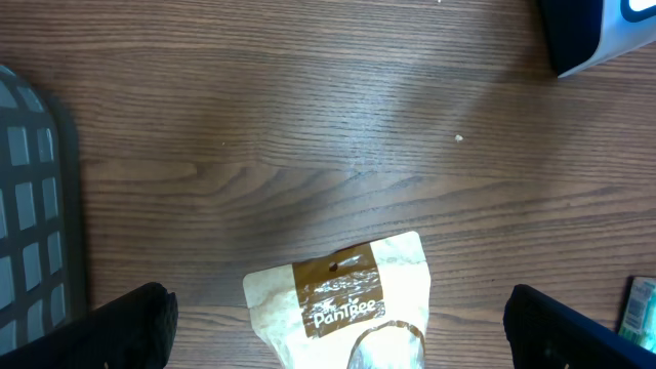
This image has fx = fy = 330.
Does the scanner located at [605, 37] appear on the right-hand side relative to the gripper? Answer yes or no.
yes
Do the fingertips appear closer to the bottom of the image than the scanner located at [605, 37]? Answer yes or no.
yes
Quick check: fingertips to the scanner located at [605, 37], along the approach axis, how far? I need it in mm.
168
